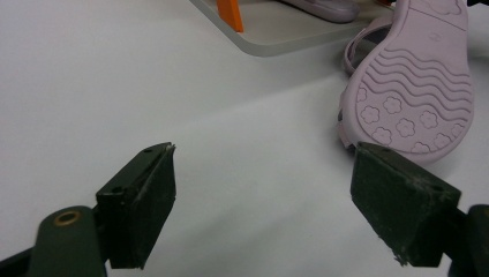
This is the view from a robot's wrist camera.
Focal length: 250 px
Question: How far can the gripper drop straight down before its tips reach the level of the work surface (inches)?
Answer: The drop is 1.4 inches.

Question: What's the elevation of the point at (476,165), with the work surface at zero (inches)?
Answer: Its height is 0.0 inches.

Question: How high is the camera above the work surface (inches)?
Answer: It's 4.8 inches up.

